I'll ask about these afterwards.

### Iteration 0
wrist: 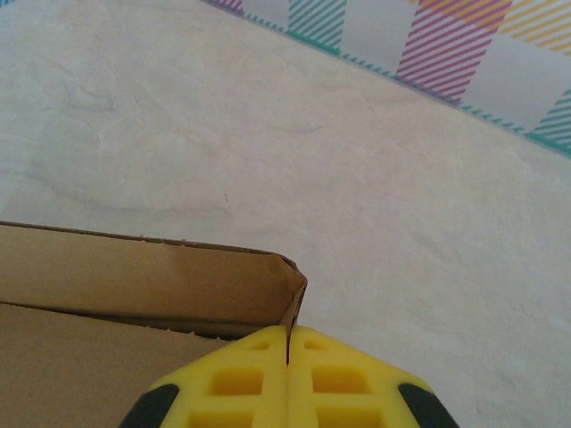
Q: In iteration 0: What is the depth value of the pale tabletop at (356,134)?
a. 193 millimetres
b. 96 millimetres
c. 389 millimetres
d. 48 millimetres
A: c.

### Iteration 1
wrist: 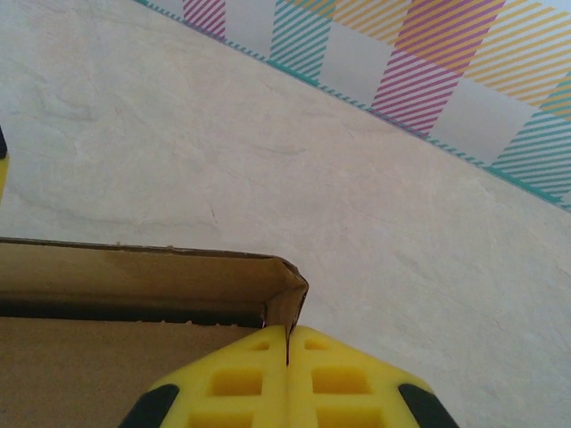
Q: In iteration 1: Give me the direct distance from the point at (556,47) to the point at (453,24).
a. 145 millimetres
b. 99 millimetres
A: b.
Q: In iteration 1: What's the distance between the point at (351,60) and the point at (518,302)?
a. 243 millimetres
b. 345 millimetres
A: b.

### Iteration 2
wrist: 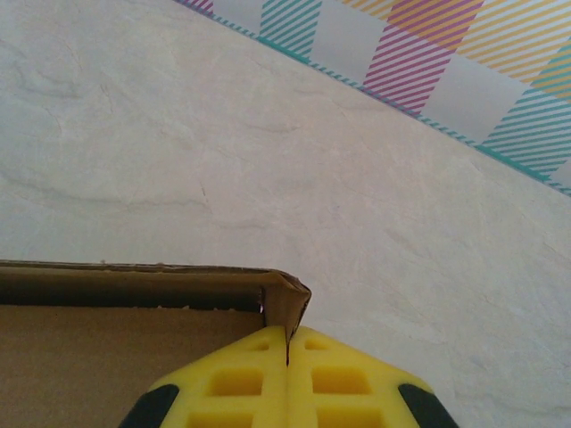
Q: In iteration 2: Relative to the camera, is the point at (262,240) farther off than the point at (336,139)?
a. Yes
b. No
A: b.

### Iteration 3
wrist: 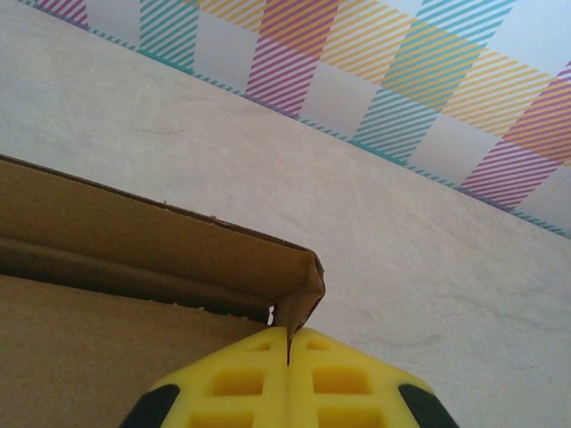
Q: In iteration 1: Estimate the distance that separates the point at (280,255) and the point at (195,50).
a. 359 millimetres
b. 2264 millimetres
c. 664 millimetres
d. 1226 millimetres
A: a.
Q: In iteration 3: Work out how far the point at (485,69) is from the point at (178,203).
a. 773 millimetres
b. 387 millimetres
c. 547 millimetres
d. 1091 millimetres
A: b.
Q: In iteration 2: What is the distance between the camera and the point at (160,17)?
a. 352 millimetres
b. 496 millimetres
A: b.
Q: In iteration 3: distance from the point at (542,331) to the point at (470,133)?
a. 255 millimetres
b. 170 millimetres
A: a.
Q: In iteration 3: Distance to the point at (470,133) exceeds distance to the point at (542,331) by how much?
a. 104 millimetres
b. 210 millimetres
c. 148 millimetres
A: a.
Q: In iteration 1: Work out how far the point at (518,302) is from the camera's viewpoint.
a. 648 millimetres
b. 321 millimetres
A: b.
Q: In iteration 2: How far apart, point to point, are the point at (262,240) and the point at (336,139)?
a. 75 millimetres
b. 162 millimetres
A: b.
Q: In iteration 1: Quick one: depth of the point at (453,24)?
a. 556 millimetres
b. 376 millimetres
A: b.
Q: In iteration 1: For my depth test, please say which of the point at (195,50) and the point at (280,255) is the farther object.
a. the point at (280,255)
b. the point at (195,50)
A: b.
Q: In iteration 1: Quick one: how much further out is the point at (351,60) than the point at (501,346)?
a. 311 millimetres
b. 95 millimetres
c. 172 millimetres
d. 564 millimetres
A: c.
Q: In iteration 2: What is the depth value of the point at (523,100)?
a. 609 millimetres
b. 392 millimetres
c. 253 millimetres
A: b.
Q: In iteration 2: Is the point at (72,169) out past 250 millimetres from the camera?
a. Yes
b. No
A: a.
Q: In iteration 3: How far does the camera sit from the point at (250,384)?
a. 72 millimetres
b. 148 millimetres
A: a.
